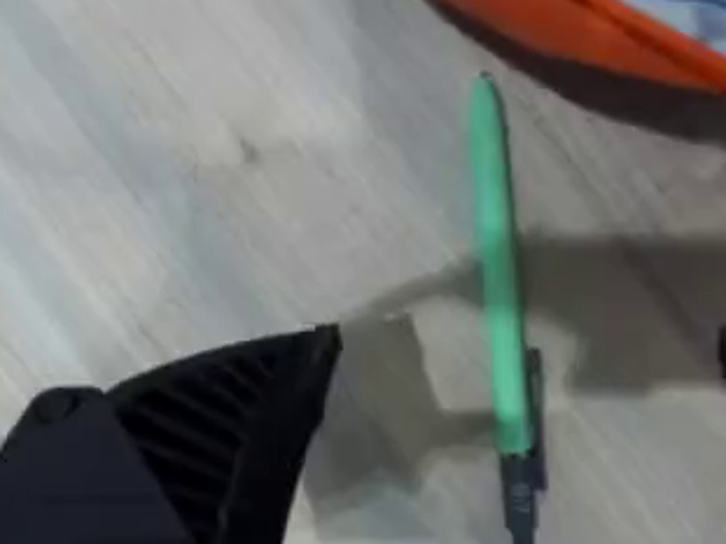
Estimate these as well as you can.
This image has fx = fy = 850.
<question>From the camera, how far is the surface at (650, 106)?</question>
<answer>About 0.248 m from the camera.</answer>
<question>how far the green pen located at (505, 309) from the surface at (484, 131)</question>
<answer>Roughly 0.054 m.</answer>
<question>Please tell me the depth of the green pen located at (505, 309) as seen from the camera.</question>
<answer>About 0.256 m.</answer>
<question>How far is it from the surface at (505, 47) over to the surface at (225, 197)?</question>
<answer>It's about 0.100 m.</answer>
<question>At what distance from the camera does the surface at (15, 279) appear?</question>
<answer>I'd say 0.302 m.</answer>
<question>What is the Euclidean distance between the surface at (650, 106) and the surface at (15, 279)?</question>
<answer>They're about 0.211 m apart.</answer>
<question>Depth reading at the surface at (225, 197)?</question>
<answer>Approximately 0.283 m.</answer>
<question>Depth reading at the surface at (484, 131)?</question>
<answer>That's 0.254 m.</answer>
